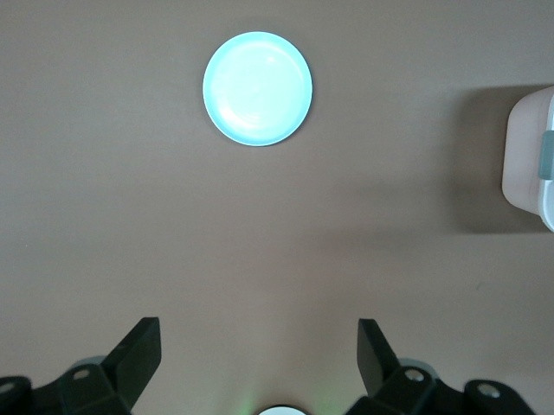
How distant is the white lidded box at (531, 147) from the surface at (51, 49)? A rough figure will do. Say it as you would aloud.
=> Eighty centimetres.
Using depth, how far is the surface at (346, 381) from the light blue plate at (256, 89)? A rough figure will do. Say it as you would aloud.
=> Fifty-nine centimetres.
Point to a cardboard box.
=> Cardboard box not found.
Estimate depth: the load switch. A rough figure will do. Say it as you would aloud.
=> Not in the image.
